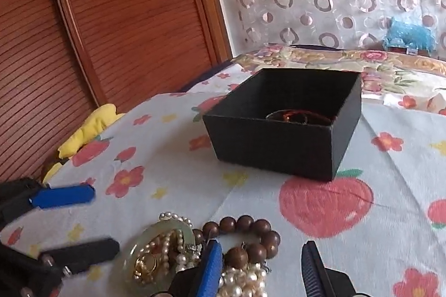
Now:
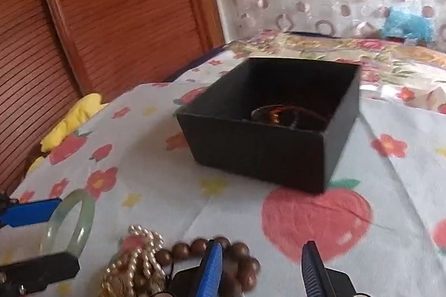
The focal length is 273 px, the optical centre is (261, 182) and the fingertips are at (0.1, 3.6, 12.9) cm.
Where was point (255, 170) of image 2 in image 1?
[271, 164]
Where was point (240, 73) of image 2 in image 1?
[254, 82]
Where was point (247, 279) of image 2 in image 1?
[270, 247]
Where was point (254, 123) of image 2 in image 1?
[271, 121]
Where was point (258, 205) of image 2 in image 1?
[276, 192]
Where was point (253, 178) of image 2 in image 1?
[270, 170]
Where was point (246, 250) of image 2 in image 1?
[268, 226]
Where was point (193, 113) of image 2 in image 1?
[217, 114]
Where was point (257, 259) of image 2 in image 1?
[277, 232]
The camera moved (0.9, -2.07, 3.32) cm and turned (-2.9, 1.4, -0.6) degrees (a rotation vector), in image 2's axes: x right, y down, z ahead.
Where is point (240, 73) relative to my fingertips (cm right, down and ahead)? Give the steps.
Match in image 1: (254, 82)
Lens distortion: small
Without the rotation = (254, 82) rotated by (2.9, -1.4, 0.6) degrees = (248, 66)
Parallax in x = 248 - 240 = 8 px, too small to triangulate
Depth ~ 27.6 cm
Right of the camera ~ -2.3 cm
Down from the camera ~ -11.7 cm
Offset = (right, down, depth) - fingertips = (-2.3, -11.7, 27.6) - (0.1, 3.6, 12.9) = (-2.4, -15.3, 14.7) cm
Would the fingertips close on that exact spot? no
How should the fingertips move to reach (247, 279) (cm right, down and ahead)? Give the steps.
Match in image 1: (270, 247)
Lens distortion: too large to triangulate
Depth ~ 14.8 cm
Right of the camera ~ -0.8 cm
Down from the camera ~ 5.5 cm
Offset = (right, down, depth) - fingertips = (-0.8, 5.5, 14.8) - (0.1, 3.6, 12.9) = (-0.9, 1.9, 1.9) cm
Would the fingertips close on that exact spot? no
